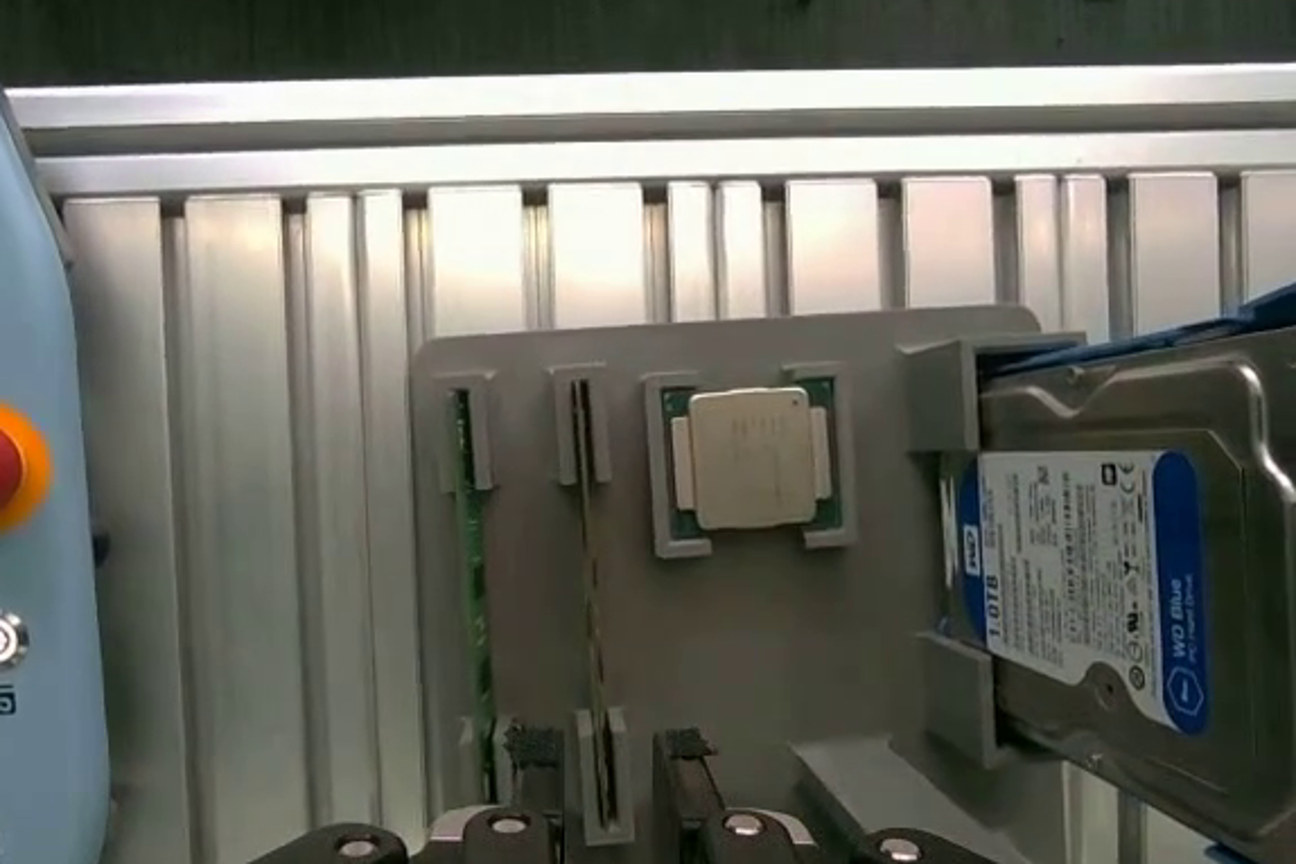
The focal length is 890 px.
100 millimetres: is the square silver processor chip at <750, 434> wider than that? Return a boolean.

false

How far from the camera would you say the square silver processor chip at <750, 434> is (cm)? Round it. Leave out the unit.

28

